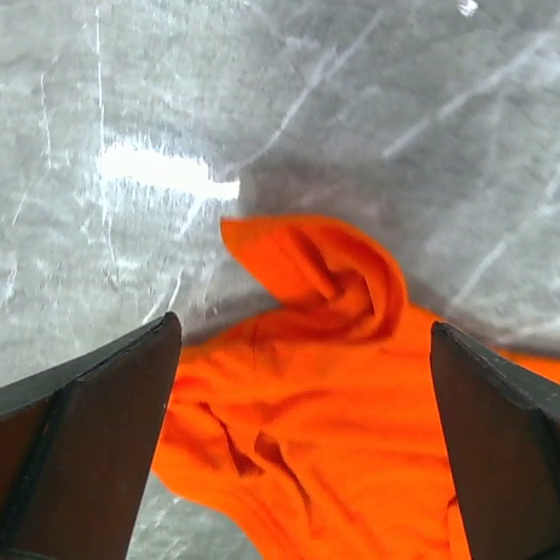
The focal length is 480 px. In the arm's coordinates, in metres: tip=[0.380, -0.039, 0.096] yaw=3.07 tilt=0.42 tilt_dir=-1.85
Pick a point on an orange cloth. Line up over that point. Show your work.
Orange cloth: at (304, 432)
Going straight down, the gripper lands at: (296, 240)
Gap right in the picture: about 0.002 m
Gap up in the picture: about -0.111 m
Picture right, in the arm's axes = (cos(yaw), sin(yaw)) = (cos(3.07), sin(3.07)) = (-0.997, 0.072)
Picture up, in the arm's axes = (-sin(yaw), cos(yaw)) = (-0.072, -0.997)
Move = gap right * picture right + gap up * picture up = 0.002 * (-0.997, 0.072) + (-0.111) * (-0.072, -0.997) = (0.006, 0.111) m
Target = tip + move = (0.380, -0.039) + (0.006, 0.111) = (0.386, 0.072) m
Length of the move = sqrt(0.006^2 + 0.111^2) = 0.111 m
Lined up to begin with (within 0.02 m)? 0.111 >= 0.02, so no
